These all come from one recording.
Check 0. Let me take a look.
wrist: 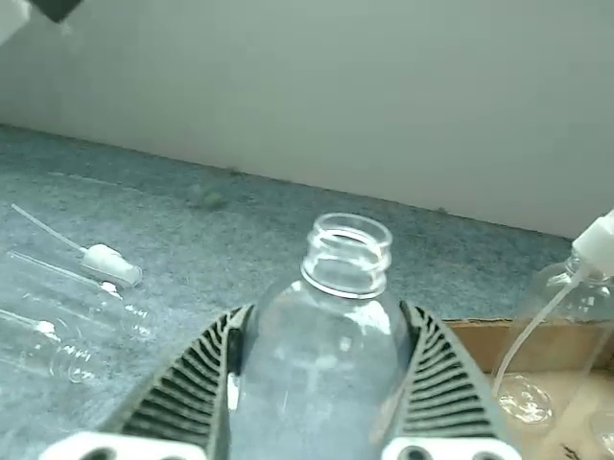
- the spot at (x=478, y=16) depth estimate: 14.3 inches.
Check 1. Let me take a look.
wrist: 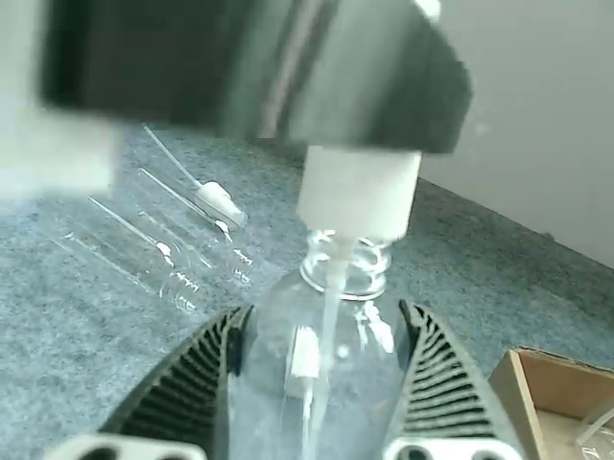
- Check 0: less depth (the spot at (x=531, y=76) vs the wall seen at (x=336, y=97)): The spot at (x=531, y=76).
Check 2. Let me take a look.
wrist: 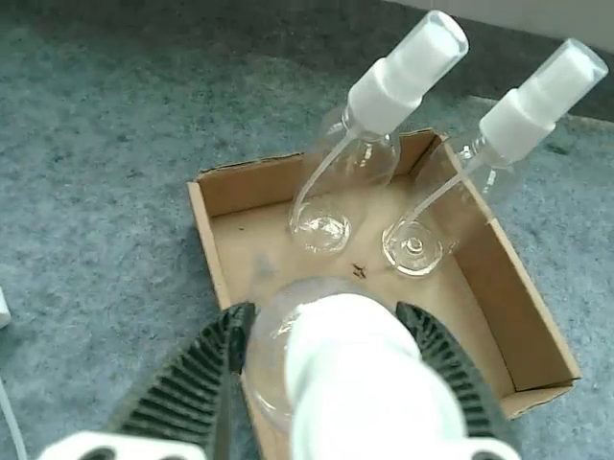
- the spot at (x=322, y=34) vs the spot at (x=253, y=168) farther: The spot at (x=322, y=34).
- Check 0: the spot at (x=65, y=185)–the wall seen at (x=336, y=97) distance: 11.7 inches.
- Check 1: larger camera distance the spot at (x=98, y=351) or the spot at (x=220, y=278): The spot at (x=220, y=278).
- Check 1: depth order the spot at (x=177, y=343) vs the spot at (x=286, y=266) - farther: The spot at (x=286, y=266).
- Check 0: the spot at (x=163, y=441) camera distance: 2.9 inches.
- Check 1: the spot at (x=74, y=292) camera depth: 10.0 inches.
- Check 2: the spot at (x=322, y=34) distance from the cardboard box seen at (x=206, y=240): 8.6 inches.
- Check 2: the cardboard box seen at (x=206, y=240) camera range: 7.9 inches.
